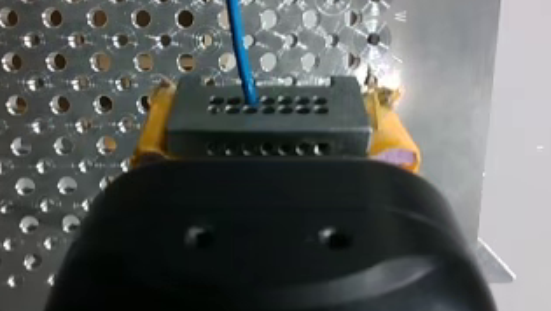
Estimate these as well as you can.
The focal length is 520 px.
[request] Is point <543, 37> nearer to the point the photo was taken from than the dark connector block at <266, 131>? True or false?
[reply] false
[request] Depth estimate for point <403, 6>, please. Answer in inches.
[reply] Estimated at 10.0 inches.
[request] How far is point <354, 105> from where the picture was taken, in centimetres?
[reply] Roughly 12.6 centimetres.
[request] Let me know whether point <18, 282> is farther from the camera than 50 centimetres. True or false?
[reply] false
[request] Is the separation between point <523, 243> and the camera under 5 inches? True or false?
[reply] false
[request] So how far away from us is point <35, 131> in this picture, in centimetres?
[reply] Estimated at 24.7 centimetres.
